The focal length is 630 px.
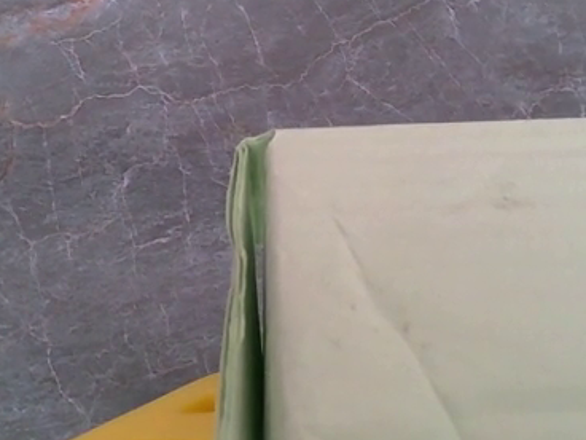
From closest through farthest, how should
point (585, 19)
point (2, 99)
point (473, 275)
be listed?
1. point (473, 275)
2. point (2, 99)
3. point (585, 19)

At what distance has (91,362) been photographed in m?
0.161

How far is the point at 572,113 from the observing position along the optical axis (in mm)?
238

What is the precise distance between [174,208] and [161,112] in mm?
29

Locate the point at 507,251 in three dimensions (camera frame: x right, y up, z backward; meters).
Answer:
(0.020, -0.003, -0.059)

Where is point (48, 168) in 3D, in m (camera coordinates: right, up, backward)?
(-0.067, 0.014, -0.168)

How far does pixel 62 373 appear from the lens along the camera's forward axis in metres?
0.158

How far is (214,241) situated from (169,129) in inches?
1.40

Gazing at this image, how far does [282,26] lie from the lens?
8.03 inches

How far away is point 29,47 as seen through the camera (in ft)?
0.569

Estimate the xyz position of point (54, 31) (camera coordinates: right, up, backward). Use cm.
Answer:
(-7.0, 5.5, -17.7)

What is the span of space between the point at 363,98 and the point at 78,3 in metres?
0.095

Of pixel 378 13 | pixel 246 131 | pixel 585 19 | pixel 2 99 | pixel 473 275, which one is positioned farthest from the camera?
pixel 585 19

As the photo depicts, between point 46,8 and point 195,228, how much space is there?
0.079 meters

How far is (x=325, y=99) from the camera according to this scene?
20.3 centimetres

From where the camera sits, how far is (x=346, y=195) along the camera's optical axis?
0.205 feet

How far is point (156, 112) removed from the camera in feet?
0.598

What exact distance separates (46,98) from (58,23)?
0.024m

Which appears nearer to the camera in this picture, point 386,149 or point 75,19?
point 386,149

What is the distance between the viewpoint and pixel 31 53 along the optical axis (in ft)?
0.569

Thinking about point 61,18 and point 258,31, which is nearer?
point 61,18

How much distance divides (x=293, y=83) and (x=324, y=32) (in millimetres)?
24
